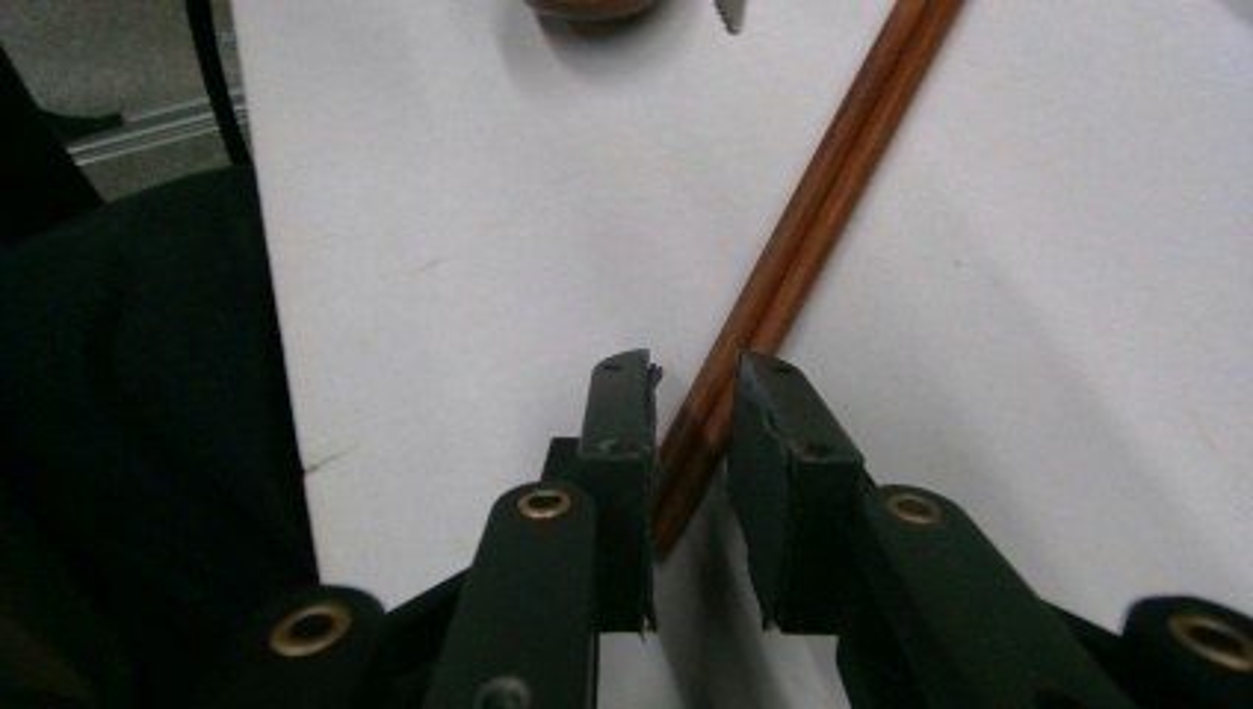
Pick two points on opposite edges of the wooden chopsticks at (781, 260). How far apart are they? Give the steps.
Physical span ≈ 1.2 cm
Opposite edges: (762, 250), (817, 279)
Apparent span = √((817 − 762)² + (279 − 250)²) = 62 px
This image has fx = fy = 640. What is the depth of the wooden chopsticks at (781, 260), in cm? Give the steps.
Depth = focal length × physical span ÷ apparent span = 640 × 1.2 ÷ 62 = 12.4 cm
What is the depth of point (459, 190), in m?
0.143
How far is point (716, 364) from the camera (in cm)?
10.1
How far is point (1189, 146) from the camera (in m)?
0.139
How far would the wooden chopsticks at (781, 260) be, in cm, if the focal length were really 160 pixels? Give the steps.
Depth = focal length × physical span ÷ apparent span = 160 × 1.2 ÷ 62 = 3.1 cm
